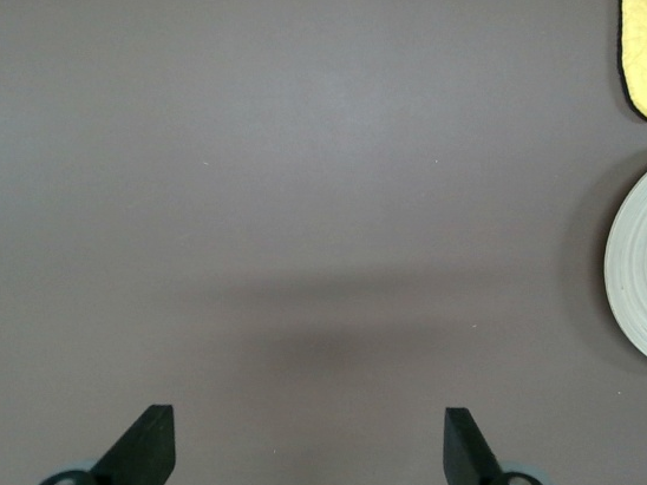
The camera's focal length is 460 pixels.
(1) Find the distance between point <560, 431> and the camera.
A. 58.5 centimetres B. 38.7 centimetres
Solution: A
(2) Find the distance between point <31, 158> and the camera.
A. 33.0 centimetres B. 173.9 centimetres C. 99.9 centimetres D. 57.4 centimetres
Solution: D
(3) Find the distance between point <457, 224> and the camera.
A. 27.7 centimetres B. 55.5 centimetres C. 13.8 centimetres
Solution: B
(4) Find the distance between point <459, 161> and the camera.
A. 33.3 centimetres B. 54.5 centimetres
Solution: B
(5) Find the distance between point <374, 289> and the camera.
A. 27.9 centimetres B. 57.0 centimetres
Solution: B
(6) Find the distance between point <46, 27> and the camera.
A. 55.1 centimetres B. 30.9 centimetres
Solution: A
